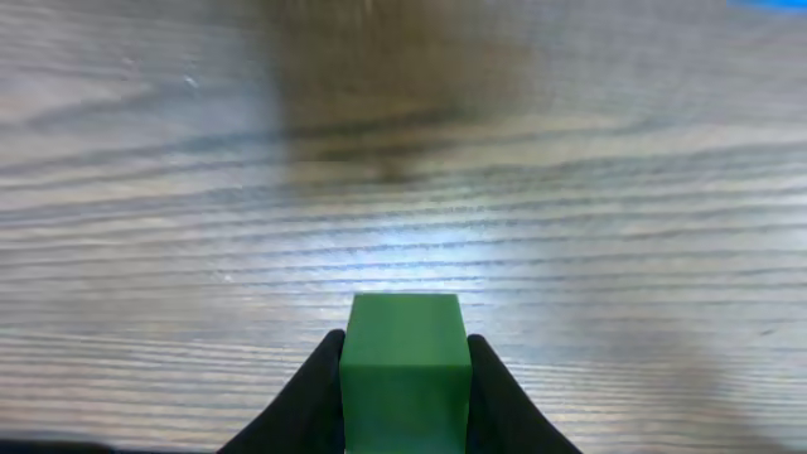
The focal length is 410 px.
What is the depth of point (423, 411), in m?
0.083
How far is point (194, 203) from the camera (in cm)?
16.8
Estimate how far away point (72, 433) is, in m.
0.229
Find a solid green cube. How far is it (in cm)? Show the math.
Position in the image: (405, 365)
Edge pixels: (341, 373), (470, 373)
Span in pixels = 470 - 341 = 129 px
True span ≈ 2.6 cm
Depth = focal length · true span / span in pixels = 410 · 2.6 / 129 = 8.3 cm
